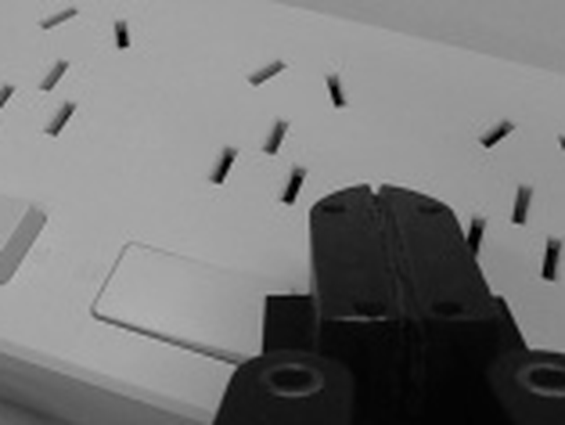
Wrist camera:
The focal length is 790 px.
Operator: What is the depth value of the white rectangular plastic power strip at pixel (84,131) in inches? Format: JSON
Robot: {"value_in": 5.5}
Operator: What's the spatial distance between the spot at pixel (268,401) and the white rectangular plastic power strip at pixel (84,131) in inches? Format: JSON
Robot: {"value_in": 3.3}
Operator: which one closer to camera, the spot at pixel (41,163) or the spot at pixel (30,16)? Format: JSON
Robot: {"value": "spot at pixel (41,163)"}
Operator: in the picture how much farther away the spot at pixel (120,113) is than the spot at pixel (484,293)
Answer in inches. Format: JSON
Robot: {"value_in": 2.4}
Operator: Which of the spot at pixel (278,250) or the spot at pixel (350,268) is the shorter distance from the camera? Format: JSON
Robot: {"value": "spot at pixel (350,268)"}
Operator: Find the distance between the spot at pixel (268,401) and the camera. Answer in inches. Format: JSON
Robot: {"value_in": 2.7}
